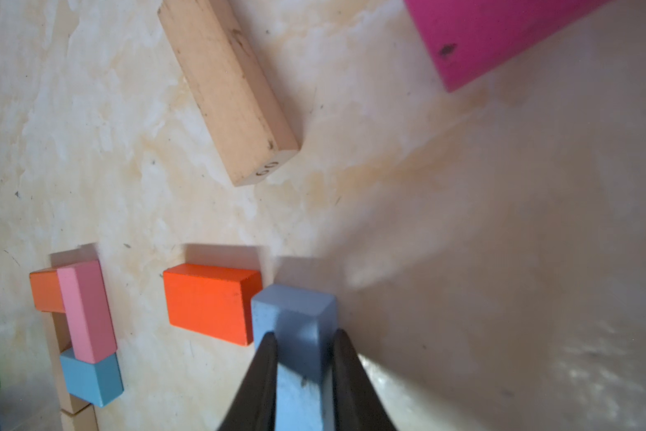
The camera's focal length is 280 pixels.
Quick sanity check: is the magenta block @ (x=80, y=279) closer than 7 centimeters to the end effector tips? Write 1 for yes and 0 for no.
0
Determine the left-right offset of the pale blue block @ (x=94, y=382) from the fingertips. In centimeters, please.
left 13.6 centimeters
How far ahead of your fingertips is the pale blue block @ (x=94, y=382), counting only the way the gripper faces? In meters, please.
approx. 0.048 meters
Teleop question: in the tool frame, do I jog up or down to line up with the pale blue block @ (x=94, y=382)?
down
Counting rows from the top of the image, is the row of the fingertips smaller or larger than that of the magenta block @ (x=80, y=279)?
larger
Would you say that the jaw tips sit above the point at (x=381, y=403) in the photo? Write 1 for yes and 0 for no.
1
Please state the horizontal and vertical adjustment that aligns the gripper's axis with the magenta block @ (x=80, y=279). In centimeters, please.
left 14.2 centimeters, down 3.8 centimeters
